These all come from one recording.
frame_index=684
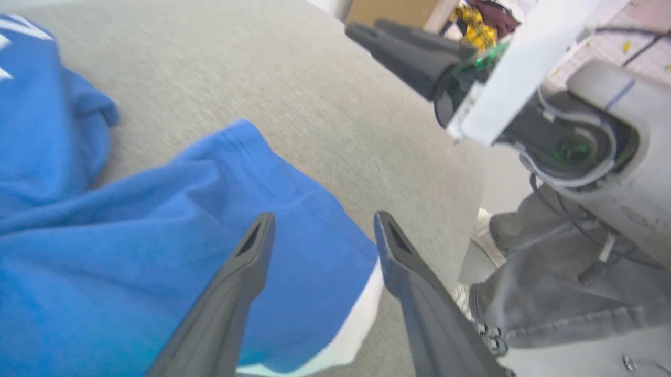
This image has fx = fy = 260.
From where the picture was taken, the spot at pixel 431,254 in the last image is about 8.3 in away.
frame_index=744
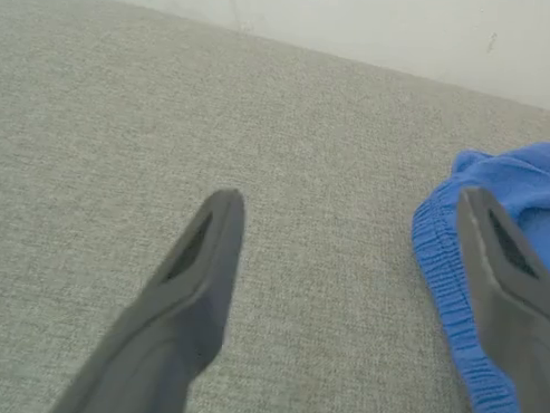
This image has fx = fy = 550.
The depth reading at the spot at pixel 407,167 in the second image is 11.4 in.
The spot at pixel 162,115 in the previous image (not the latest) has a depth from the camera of 7.0 in.
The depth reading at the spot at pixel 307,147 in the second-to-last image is 8.7 in.
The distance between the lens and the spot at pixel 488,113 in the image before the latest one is 5.2 in.
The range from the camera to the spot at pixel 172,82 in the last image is 12.7 in.
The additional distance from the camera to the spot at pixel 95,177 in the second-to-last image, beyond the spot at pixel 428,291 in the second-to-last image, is 2.8 in.
